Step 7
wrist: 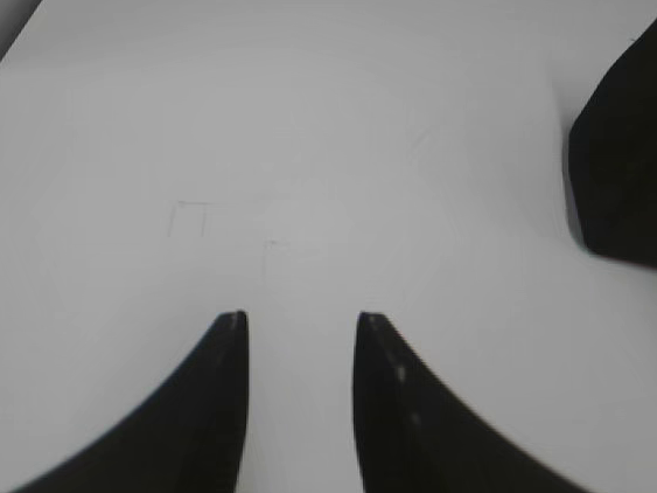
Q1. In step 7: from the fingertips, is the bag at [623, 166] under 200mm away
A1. no

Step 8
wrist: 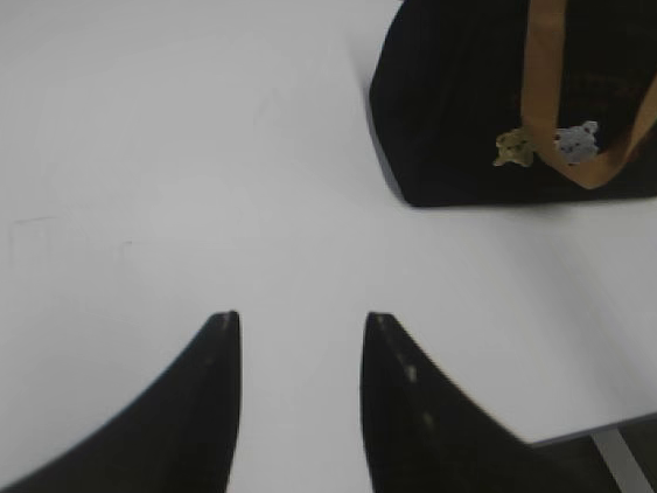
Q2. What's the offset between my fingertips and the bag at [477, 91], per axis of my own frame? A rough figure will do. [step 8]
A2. right 98mm, then up 19mm, then forward 217mm

